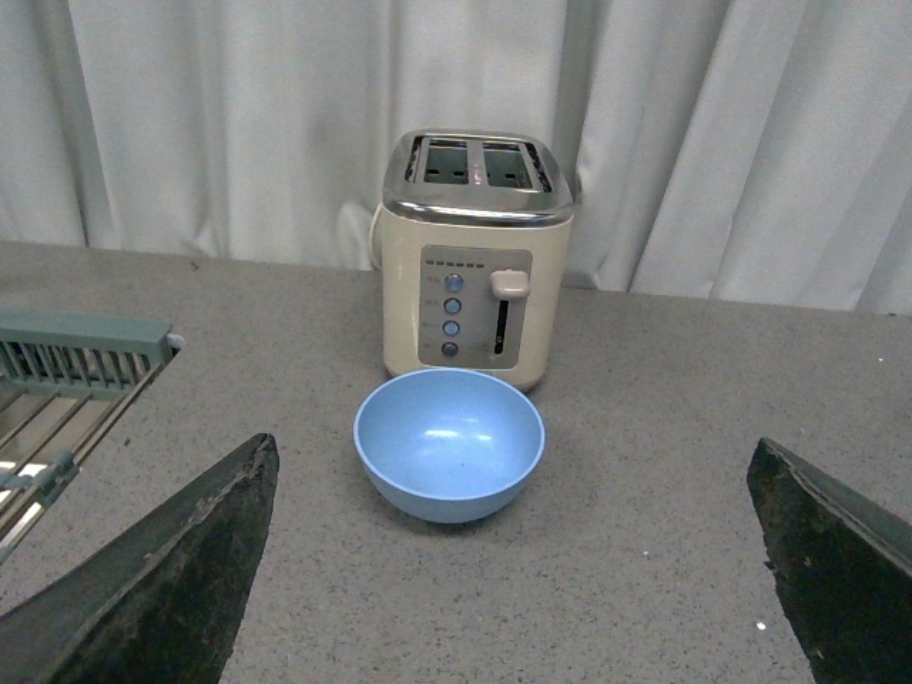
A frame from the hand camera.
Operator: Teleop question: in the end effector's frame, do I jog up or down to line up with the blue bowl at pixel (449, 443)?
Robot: down
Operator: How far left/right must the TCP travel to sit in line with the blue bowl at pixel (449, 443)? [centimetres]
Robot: 1.5 left
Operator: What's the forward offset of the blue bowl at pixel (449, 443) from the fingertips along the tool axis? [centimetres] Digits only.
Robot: 28.3
